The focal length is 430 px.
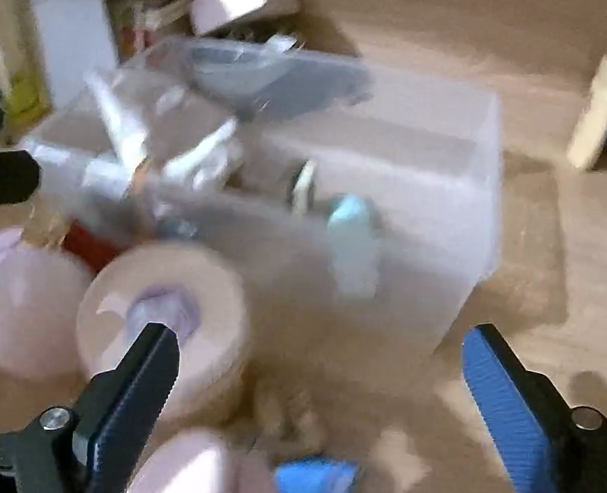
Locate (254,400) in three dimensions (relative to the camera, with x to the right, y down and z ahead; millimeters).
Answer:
(-22, 69, 184)

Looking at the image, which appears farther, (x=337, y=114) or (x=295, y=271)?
(x=337, y=114)

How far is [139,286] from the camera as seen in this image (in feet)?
0.523

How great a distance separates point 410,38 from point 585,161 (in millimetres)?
189

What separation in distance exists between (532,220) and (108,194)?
272 millimetres

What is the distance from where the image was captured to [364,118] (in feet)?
0.977

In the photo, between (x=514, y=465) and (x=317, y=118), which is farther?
(x=317, y=118)

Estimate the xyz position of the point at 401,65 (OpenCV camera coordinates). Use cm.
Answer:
(9.0, -16.5, 36.5)

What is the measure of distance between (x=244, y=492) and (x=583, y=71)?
389 millimetres

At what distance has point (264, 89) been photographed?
313 millimetres

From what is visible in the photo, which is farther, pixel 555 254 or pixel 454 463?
pixel 555 254

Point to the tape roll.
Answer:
[165,321]

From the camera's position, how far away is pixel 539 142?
340 mm

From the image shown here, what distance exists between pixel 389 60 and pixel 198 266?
294mm

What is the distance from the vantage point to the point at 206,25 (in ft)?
1.059

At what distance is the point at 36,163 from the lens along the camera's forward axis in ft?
0.426

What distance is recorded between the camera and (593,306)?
8.73 inches

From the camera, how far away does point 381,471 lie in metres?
0.169
